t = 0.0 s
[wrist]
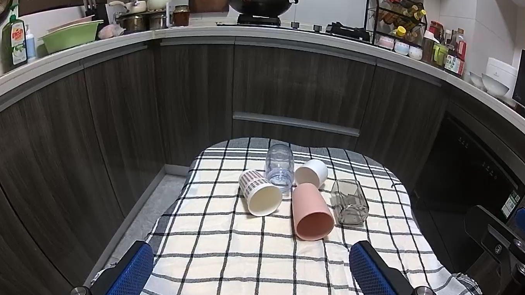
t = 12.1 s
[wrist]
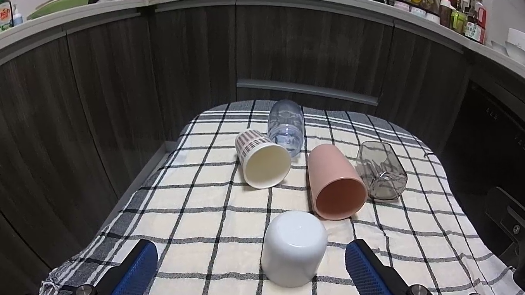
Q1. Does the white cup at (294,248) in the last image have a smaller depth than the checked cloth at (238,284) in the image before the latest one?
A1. Yes.

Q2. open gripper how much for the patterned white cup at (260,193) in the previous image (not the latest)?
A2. Around 0.07 meters.

